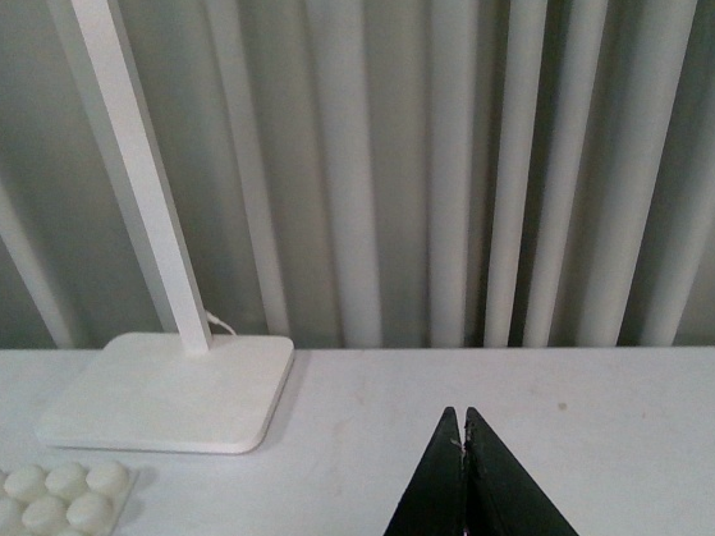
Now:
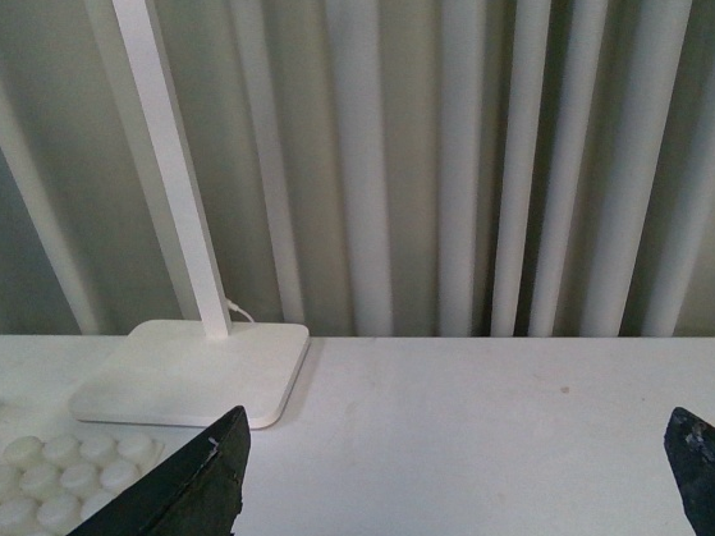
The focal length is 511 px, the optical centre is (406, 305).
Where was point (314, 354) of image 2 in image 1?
[299, 369]
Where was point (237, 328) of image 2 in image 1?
[217, 341]
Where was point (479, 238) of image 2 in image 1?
[471, 245]
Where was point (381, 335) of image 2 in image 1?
[370, 347]
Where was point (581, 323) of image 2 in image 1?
[578, 332]
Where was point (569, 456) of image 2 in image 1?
[568, 480]
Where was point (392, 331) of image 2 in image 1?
[381, 341]
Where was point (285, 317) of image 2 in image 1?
[269, 327]
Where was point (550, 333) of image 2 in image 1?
[546, 343]
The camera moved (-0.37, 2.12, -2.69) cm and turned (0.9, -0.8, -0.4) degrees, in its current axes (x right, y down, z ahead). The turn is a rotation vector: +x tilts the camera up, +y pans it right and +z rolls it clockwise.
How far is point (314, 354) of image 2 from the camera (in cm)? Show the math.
In image 1: (299, 369)
Lens distortion: small
With the camera's turn undone = (299, 369) rotated by (-0.9, 0.8, 0.4) degrees = (306, 376)
Shift in y = 376 - 354 = 22 px
Pixels from centre = 376 - 305 = 71 px
Depth = (focal length · move down - pixels from centre · move ahead) / shift = (511 · 2.12 - 71 · (-2.69)) / 22 = (1083.32 - (-190.99)) / 22 = 1274.31 / 22 = 57.9 cm
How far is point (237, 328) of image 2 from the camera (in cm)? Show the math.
In image 1: (217, 341)
Lens distortion: small
With the camera's turn undone = (217, 341) rotated by (-0.9, 0.8, 0.4) degrees = (225, 348)
Shift in y = 348 - 328 = 20 px
Pixels from centre = 348 - 305 = 43 px
Depth = (focal length · move down - pixels from centre · move ahead) / shift = (511 · 2.12 - 43 · (-2.69)) / 20 = (1083.32 - (-115.67)) / 20 = 1198.99 / 20 = 59.9 cm
